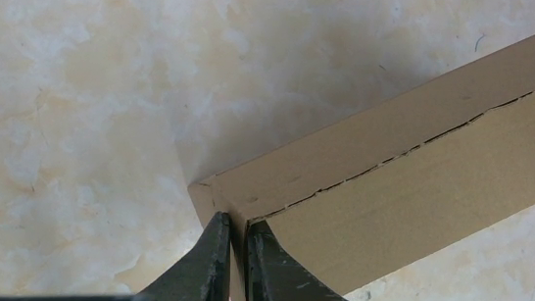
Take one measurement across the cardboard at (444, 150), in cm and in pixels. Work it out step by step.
Real size: about 7.0 cm
Edges: (417, 88), (479, 229)
Size in the image = sqrt((479 - 417)^2 + (229 - 88)^2) = 154 px
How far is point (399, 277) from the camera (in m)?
0.39
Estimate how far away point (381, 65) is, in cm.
38.3
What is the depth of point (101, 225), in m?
0.34
